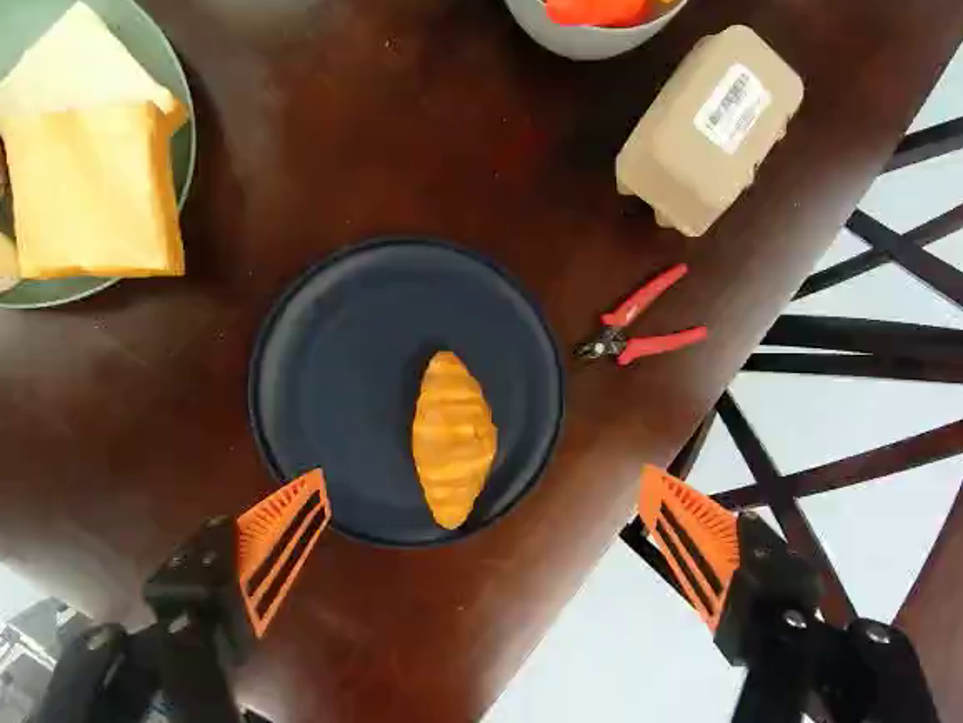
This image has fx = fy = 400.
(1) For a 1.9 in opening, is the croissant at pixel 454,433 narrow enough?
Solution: No
